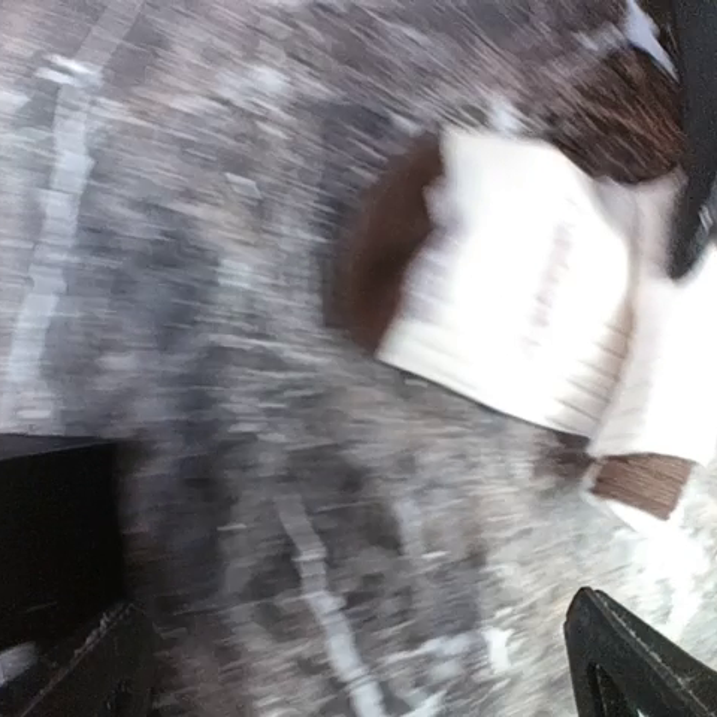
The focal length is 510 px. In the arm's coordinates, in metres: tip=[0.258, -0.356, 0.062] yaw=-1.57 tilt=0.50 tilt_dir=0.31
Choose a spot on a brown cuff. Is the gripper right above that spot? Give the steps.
Brown cuff: at (649, 481)
Going straight down, the gripper lands at: (389, 551)
Gap right in the picture ≈ 0.062 m
Gap up in the picture ≈ 0.026 m
Picture right, in the arm's axes = (cos(yaw), sin(yaw)) = (cos(-1.57), sin(-1.57)) = (0.001, -1.000)
Picture up, in the arm's axes = (-sin(yaw), cos(yaw)) = (1.000, 0.001)
Move = gap right × picture right + gap up × picture up = 0.062 × (0.001, -1.000) + 0.026 × (1.000, 0.001) = (0.026, -0.062) m
New position = tip + move = (0.258, -0.356) + (0.026, -0.062) = (0.284, -0.418) m
Distance to move = √(0.026² + (-0.062)²) = 0.067 m
Lined up (within 0.02 m)? 0.067 ≥ 0.02, so no
